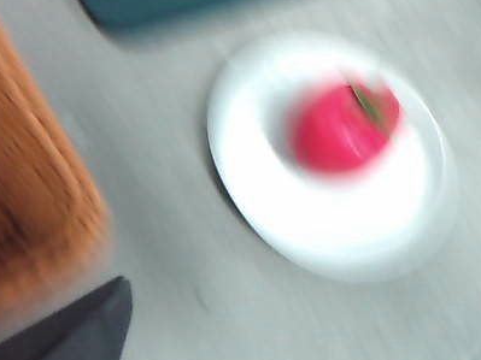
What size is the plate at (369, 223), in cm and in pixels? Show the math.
Actual span ~ 21.0 cm
Opposite edges: (261, 40), (401, 273)
Apparent span = sqrt((401 - 261)**2 + (273 - 40)**2) = 272 px
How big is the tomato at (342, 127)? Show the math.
Actual span ~ 7.2 cm
Opposite edges: (291, 127), (396, 127)
Apparent span = 396 - 291 = 105 px
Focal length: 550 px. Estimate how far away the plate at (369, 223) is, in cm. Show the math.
Distance from the camera = focal length * actual span / apparent span = 550 * 21.0 / 272 = 42.5 cm
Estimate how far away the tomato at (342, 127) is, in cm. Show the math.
Distance from the camera = focal length * actual span / apparent span = 550 * 7.2 / 105 = 37.7 cm
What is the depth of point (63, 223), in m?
0.266
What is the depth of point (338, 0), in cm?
48.8
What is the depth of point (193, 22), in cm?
41.8
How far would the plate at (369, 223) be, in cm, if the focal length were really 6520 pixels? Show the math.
Distance from the camera = focal length * actual span / apparent span = 6520 * 21.0 / 272 = 503.4 cm
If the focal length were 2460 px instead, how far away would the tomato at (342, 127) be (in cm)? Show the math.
Distance from the camera = focal length * actual span / apparent span = 2460 * 7.2 / 105 = 168.7 cm
